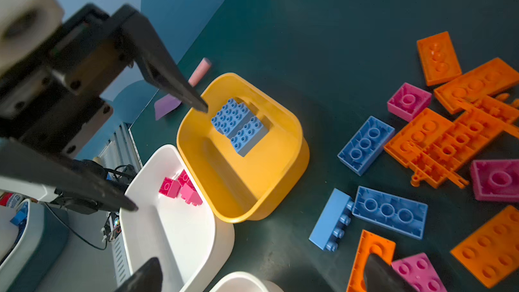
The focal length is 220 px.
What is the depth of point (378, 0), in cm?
35.8
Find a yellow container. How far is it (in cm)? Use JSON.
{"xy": [245, 185], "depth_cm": 35.8}
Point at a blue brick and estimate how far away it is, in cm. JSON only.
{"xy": [362, 149], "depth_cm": 26.5}
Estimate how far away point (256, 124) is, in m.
0.367
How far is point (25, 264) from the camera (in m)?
0.546
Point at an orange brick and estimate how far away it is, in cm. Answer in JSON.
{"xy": [510, 238], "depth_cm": 18.3}
